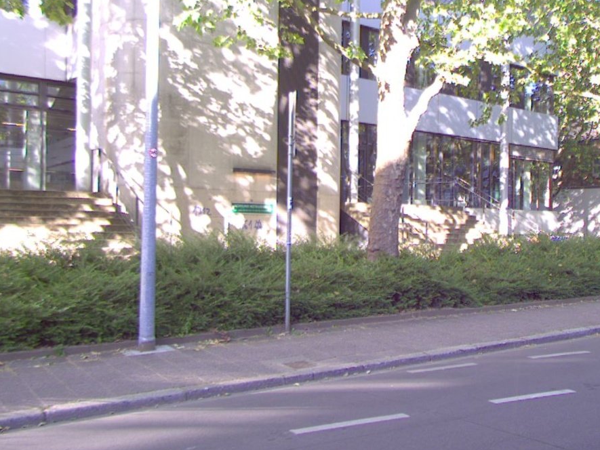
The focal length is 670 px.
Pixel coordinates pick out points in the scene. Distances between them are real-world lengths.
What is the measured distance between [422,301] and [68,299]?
18.2ft

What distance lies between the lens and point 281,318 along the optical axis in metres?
9.59

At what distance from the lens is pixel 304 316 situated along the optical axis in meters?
9.79

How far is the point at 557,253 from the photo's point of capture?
14703mm

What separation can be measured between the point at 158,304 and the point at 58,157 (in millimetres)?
14998

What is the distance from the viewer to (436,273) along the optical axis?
11419 millimetres

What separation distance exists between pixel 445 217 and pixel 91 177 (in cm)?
1094

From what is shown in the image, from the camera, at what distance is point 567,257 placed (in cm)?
1442

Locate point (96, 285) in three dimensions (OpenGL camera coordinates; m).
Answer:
(-2.46, -0.71, -8.60)

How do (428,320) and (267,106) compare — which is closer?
(428,320)

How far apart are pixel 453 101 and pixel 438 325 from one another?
20.9 m

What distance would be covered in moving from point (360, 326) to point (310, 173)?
10.0m

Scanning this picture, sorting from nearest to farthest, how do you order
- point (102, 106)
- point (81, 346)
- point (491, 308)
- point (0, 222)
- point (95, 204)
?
point (81, 346), point (491, 308), point (0, 222), point (95, 204), point (102, 106)

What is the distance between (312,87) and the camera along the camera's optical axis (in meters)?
19.5

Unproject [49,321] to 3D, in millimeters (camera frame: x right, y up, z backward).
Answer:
(-2828, -1062, -8079)

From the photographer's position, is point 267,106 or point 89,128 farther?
point 267,106

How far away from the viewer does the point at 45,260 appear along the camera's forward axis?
9193mm

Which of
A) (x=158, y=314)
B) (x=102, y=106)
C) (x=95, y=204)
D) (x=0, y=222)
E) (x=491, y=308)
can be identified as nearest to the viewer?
(x=158, y=314)

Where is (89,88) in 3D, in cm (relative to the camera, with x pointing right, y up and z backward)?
(-504, 318, -1706)

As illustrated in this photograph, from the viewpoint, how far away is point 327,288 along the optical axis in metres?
10.3

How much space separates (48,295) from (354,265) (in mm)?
4820

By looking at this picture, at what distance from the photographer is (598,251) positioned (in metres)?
15.3

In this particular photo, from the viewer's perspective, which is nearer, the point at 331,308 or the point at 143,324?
the point at 143,324
